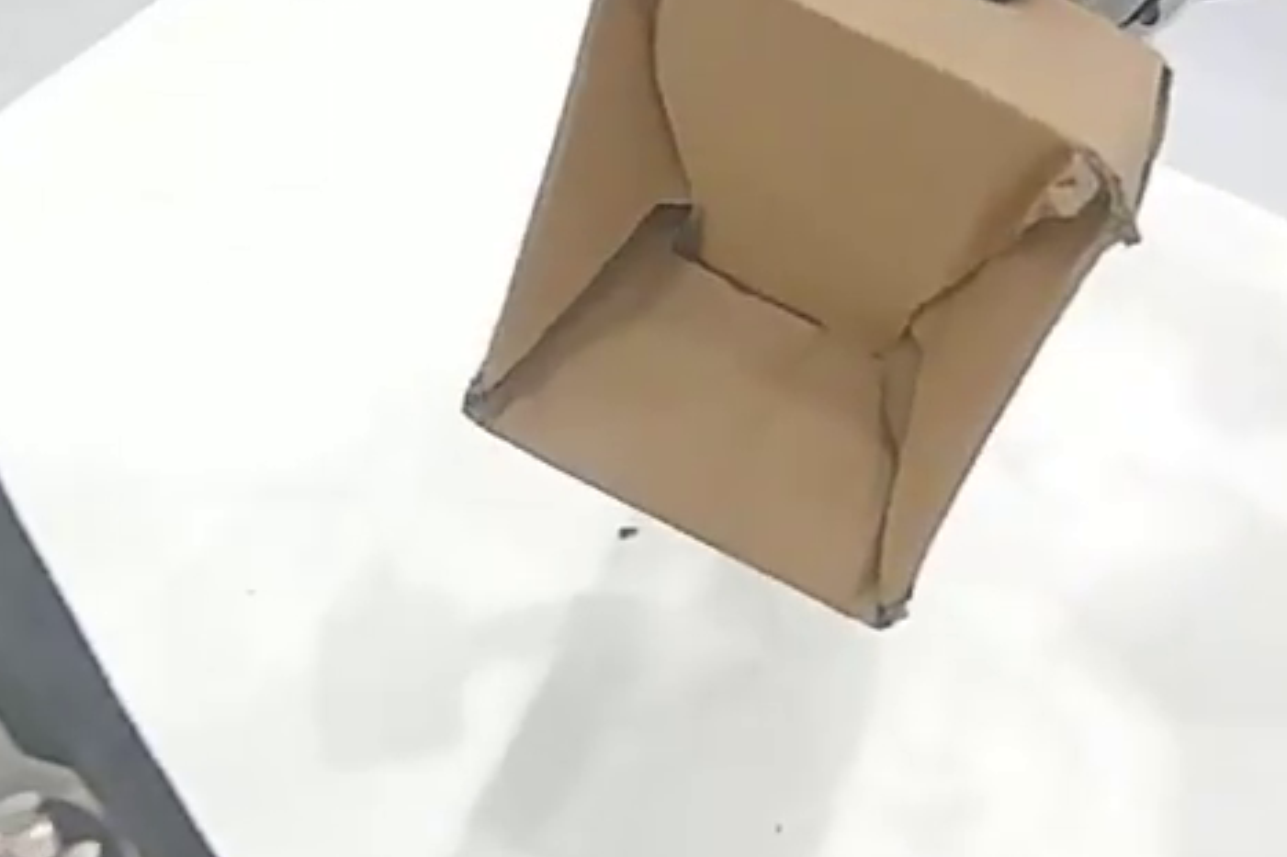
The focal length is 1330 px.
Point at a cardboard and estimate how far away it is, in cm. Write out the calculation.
Position in the image: (825, 199)
Edge pixels: (565, 99), (1034, 349)
Apparent size = sqrt((1034 - 565)^2 + (349 - 99)^2) = 531 px
Actual size ≈ 7.3 cm
Depth = focal length * actual size / apparent size = 1330 * 7.3 / 531 = 18.3 cm
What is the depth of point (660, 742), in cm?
36.5
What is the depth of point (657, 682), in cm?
37.8
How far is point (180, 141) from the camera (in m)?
0.469
